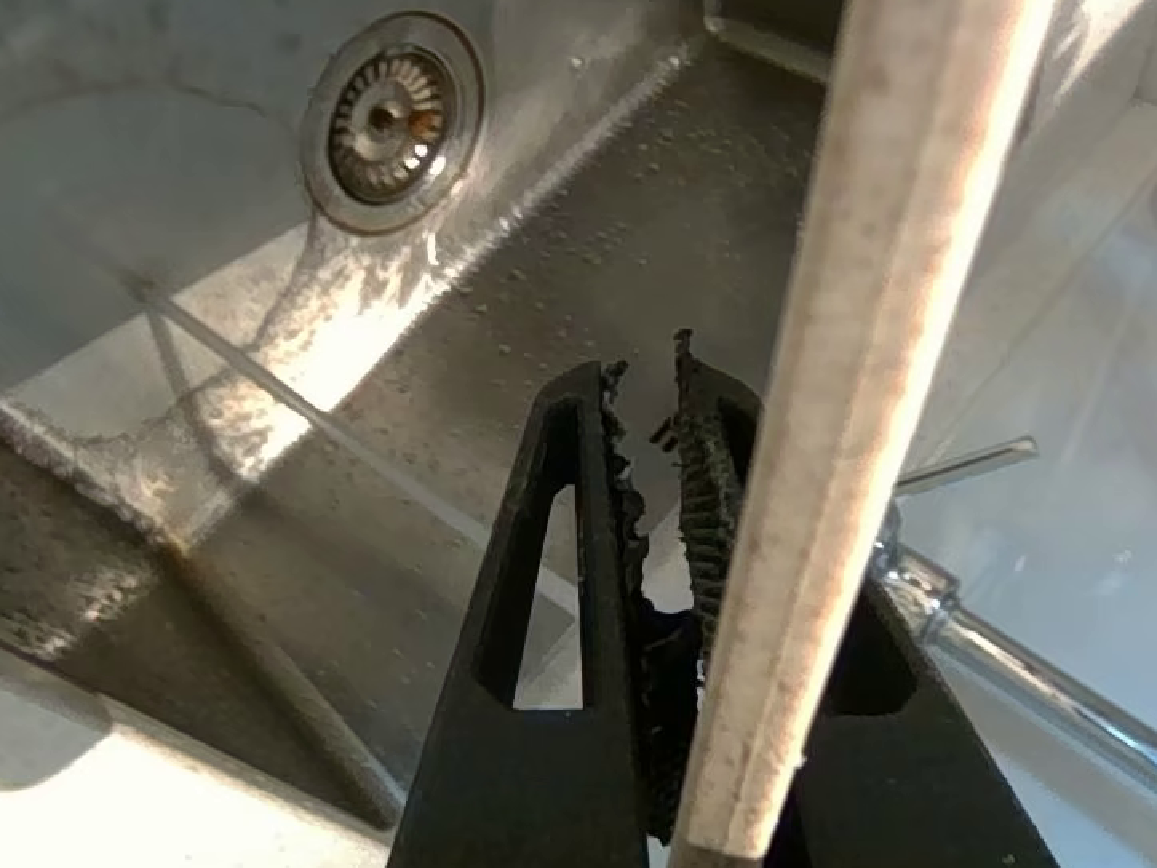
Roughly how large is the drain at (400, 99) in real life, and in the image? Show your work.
Physical size ≈ 11.6 cm
Endpoints: (357, 230), (429, 15)
Size in pixels = √((429 - 357)² + (230 - 15)²) = 227 px
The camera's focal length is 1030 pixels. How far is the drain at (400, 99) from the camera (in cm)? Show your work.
Depth = focal length × physical size / size in pixels = 1030 × 11.6 / 227 = 52.6 cm
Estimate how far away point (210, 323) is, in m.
0.52
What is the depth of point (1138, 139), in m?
0.68
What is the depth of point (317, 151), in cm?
51.3
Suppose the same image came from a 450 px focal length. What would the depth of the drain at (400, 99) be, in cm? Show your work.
Depth = focal length × physical size / size in pixels = 450 × 11.6 / 227 = 23.0 cm
